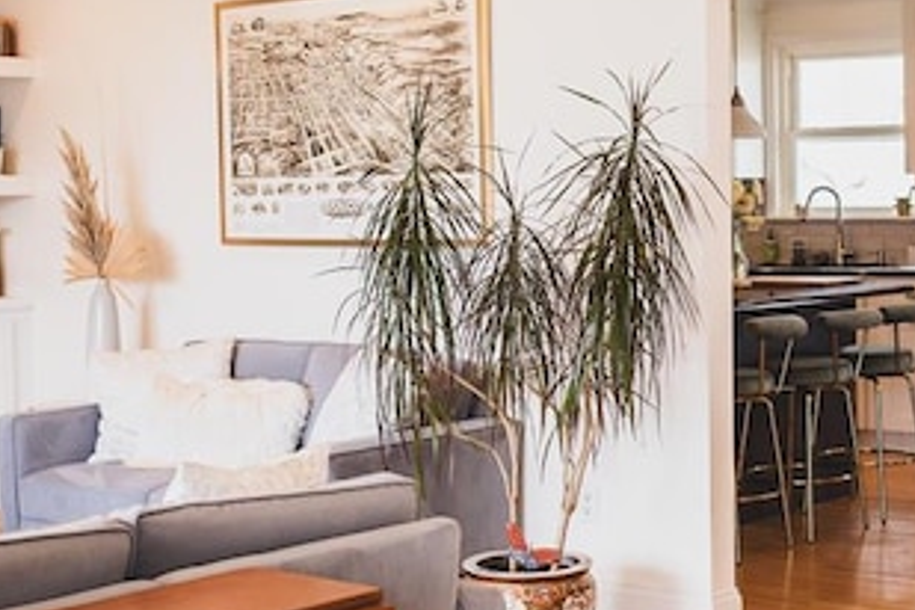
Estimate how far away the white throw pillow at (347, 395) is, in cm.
563.7
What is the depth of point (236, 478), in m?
4.203
